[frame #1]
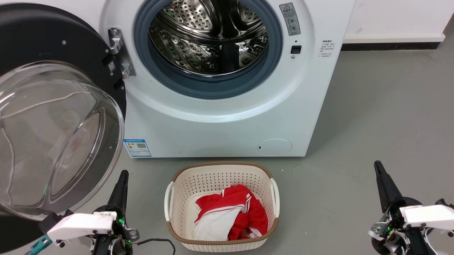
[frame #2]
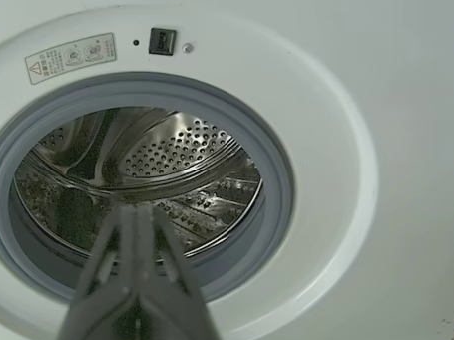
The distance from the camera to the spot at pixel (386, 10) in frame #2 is 17in.
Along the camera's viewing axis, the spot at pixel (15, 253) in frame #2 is 21in out.
